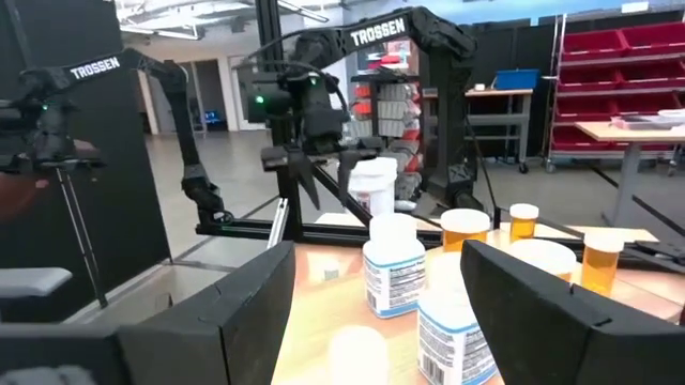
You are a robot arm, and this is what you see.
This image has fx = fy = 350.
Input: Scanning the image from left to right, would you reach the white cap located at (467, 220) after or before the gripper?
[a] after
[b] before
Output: [a] after
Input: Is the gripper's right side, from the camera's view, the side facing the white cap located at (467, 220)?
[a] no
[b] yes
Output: [b] yes
